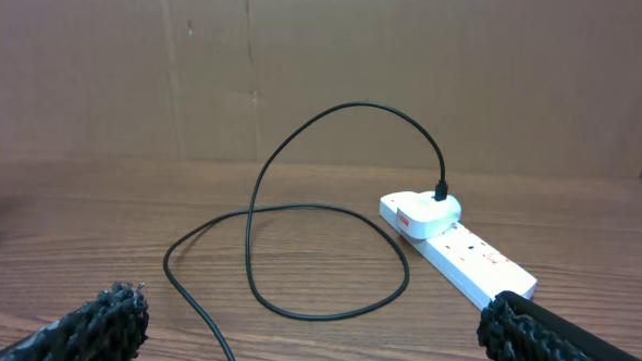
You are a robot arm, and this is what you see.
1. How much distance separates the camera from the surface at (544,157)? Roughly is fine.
592 mm
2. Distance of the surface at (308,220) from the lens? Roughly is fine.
466 mm
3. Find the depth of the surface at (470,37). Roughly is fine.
528 mm
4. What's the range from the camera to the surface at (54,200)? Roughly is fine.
512 mm
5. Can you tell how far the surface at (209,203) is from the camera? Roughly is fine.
505 mm
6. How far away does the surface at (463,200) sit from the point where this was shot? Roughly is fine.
514 mm
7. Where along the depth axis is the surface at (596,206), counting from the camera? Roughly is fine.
503 mm
